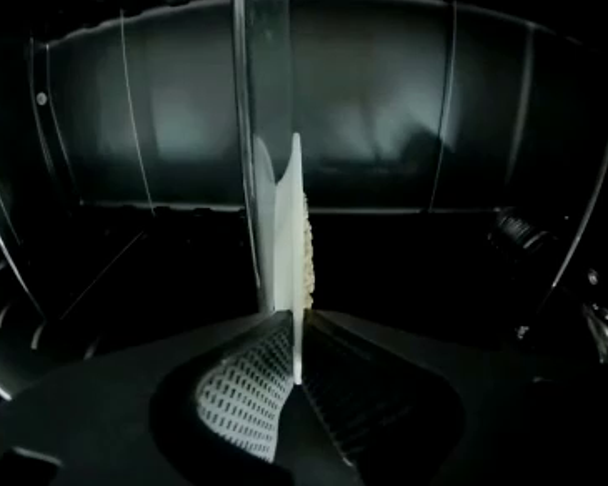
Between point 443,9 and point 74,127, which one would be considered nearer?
point 443,9

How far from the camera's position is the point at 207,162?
1.078ft

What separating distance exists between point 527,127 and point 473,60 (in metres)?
0.134

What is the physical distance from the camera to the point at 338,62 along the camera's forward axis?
24.8cm

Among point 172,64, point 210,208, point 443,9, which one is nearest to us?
point 443,9

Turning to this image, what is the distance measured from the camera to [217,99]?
0.913 feet

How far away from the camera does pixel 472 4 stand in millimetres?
190

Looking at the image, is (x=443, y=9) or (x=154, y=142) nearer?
(x=443, y=9)

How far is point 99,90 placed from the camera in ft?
0.885

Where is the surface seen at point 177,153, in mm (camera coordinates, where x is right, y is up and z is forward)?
(-184, 124, 322)

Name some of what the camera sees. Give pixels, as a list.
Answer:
- clear shiny plate [265, 65]

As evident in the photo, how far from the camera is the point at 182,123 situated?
11.72 inches

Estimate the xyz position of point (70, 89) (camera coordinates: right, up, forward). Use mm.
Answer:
(-383, 231, 265)

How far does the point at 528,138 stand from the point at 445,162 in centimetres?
14.6

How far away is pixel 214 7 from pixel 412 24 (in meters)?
0.248

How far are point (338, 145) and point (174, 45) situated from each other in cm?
25.9

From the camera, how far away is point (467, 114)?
10.70 inches

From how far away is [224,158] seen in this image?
325 millimetres
